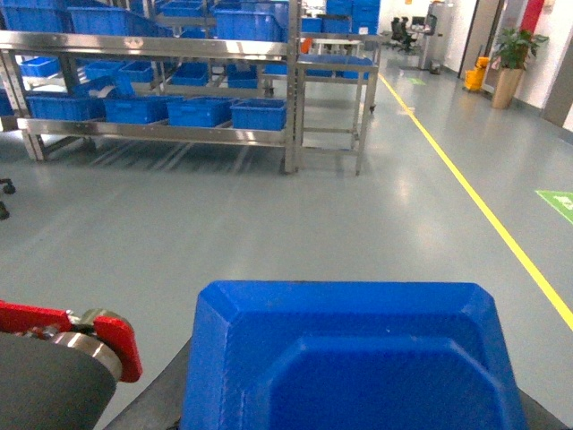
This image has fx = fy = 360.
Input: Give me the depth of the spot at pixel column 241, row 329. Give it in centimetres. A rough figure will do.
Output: 7 centimetres
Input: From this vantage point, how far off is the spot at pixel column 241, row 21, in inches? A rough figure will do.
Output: 85 inches
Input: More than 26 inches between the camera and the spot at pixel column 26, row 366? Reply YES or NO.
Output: NO
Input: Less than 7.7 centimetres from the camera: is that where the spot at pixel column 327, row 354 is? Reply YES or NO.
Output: YES
